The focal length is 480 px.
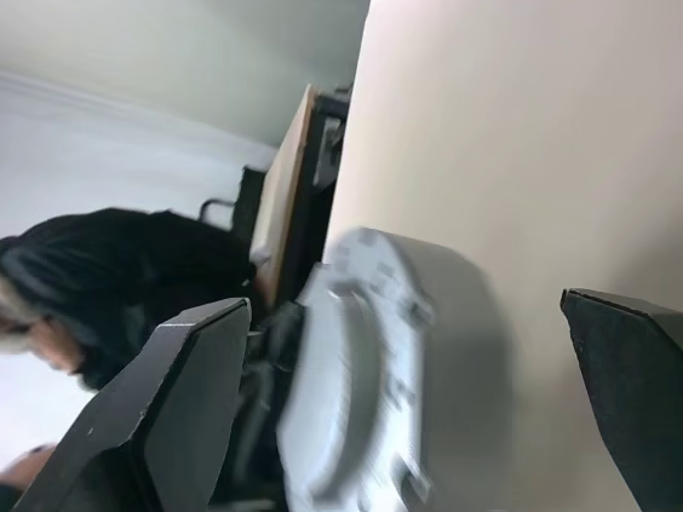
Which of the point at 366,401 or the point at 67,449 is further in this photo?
the point at 366,401

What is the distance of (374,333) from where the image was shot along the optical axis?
4.40 inches

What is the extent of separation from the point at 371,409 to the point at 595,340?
4.9cm

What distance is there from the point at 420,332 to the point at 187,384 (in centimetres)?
5.1

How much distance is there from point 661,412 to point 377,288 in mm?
64

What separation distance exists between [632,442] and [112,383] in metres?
0.083

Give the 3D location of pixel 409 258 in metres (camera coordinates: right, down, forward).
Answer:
(0.018, 0.001, 0.127)

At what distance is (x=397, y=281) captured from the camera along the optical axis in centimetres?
11.1

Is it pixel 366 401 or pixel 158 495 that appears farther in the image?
pixel 366 401

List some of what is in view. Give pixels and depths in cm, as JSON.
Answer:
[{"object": "puck", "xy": [369, 367], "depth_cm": 10.8}]

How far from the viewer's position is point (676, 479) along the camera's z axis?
0.069 meters

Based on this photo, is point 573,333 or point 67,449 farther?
point 573,333

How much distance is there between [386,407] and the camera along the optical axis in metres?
0.107

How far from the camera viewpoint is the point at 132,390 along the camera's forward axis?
0.064 meters

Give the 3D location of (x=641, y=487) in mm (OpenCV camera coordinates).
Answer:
(49, 38, 76)

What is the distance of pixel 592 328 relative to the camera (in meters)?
0.091

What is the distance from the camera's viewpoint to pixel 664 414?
7.1 cm

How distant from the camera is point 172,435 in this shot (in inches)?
2.51
